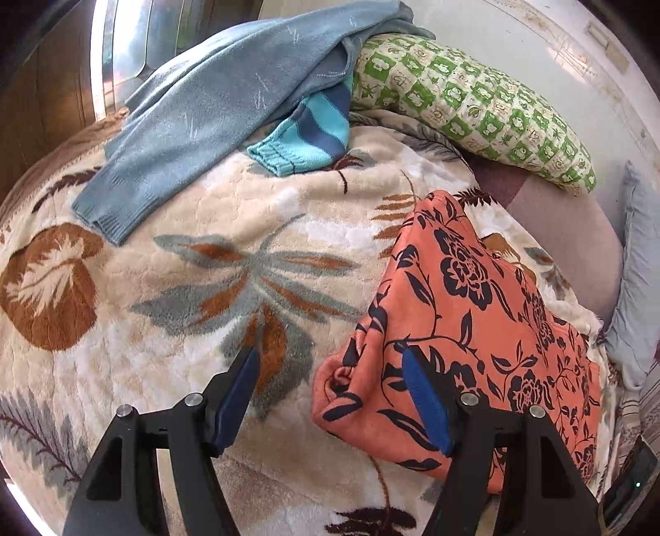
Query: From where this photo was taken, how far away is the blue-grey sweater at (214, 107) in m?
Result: About 0.233 metres.
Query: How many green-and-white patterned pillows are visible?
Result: One
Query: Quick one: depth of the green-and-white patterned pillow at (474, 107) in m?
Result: About 0.269 metres.
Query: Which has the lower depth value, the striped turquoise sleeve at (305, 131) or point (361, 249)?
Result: Point (361, 249).
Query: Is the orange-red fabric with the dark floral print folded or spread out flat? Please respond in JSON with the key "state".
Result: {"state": "folded"}
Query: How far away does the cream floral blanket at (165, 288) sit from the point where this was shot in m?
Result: About 0.145 metres.
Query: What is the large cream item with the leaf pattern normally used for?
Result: It is normally used to cover a bed and keep a person warm.
